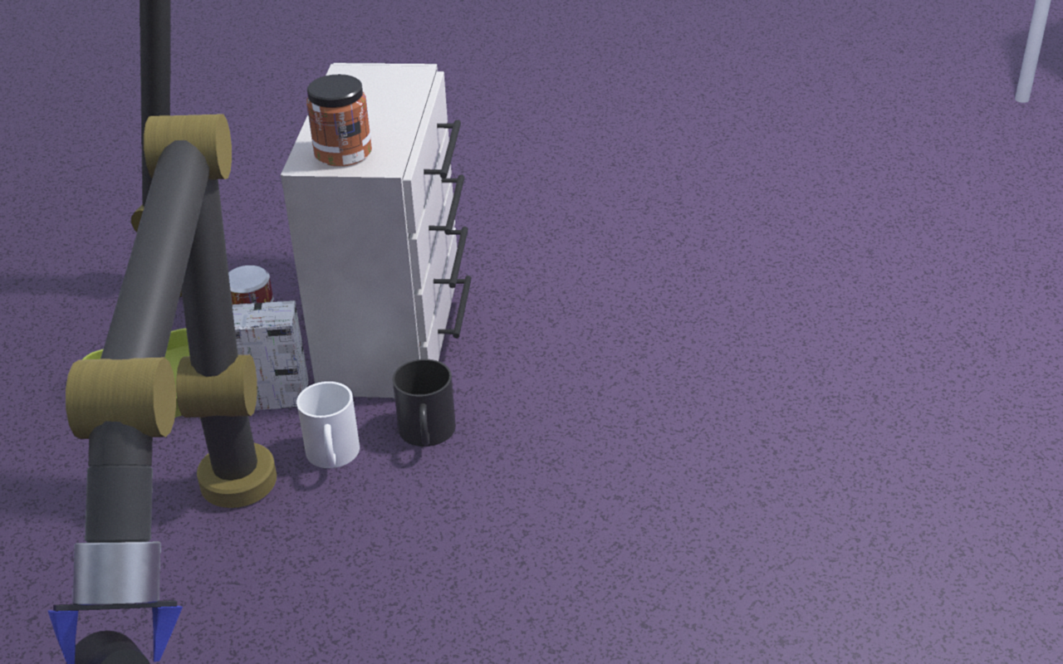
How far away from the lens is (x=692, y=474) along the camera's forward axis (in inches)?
74.38

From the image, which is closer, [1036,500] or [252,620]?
[252,620]

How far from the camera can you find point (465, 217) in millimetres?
2454

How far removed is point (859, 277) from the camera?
2.263 meters

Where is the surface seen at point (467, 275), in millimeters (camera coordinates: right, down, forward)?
(-107, -93, 2202)

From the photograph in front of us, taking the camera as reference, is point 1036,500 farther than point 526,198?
No

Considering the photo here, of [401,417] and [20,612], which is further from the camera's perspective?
[401,417]

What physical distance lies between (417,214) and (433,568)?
492mm

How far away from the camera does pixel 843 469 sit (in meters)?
1.888

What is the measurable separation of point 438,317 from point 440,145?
0.268 m

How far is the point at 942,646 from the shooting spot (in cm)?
163.2

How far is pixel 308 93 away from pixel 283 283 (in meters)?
0.580

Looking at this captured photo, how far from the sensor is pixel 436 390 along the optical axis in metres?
1.991

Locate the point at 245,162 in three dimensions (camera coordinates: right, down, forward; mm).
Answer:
(-568, -337, 2640)

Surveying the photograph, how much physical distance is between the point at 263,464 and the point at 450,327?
0.437m

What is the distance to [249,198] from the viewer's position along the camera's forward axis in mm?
2528

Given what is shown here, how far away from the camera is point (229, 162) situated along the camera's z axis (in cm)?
170.8

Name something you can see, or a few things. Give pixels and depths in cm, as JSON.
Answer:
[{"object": "box", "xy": [272, 351], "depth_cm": 196.4}]
